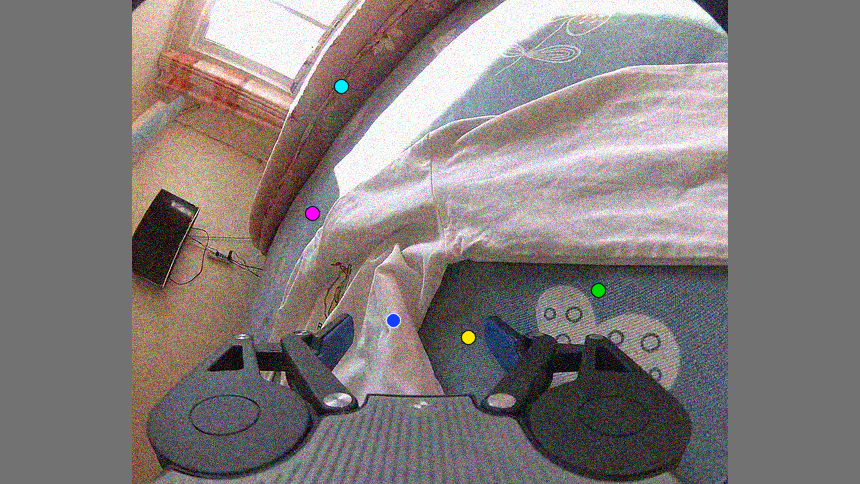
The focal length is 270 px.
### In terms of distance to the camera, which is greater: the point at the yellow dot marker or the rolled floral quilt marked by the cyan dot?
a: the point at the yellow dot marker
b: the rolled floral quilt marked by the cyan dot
b: the rolled floral quilt marked by the cyan dot

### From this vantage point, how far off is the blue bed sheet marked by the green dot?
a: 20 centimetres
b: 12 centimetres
b: 12 centimetres

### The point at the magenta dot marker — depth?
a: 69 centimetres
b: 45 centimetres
a: 69 centimetres

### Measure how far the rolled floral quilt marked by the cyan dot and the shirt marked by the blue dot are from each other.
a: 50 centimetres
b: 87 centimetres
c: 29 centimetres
b: 87 centimetres

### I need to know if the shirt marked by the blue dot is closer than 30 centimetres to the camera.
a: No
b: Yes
b: Yes

